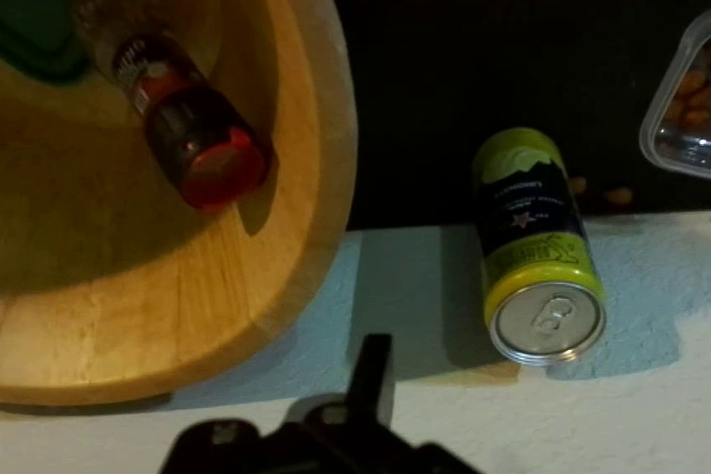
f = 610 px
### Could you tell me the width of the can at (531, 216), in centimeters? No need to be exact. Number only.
5

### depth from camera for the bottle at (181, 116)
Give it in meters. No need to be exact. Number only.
0.25

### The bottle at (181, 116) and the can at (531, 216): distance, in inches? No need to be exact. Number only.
6

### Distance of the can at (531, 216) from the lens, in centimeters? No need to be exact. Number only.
30

